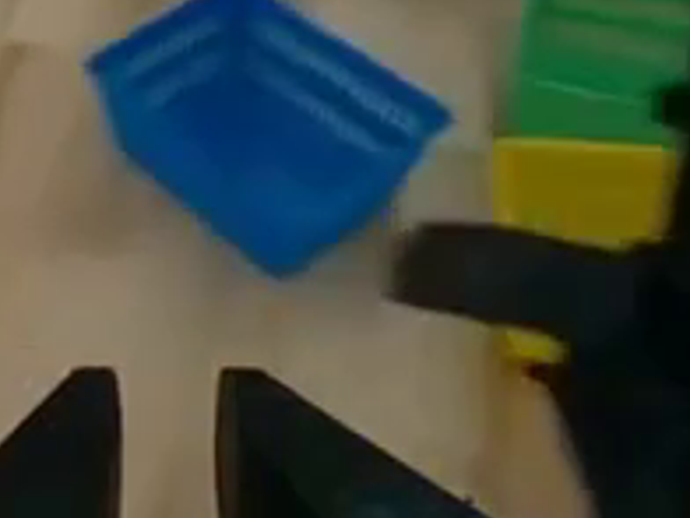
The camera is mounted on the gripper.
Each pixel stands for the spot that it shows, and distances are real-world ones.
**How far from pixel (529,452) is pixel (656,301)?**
Approximately 268 mm.

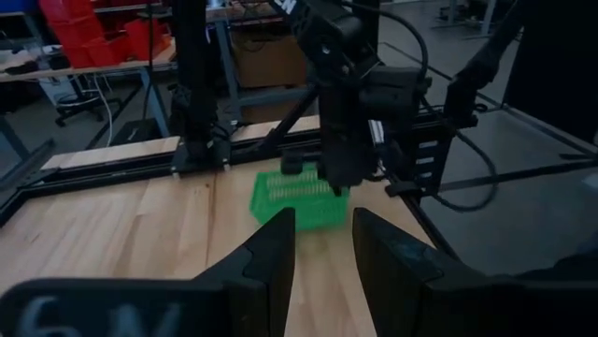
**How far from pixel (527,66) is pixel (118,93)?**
Approximately 4171 mm.

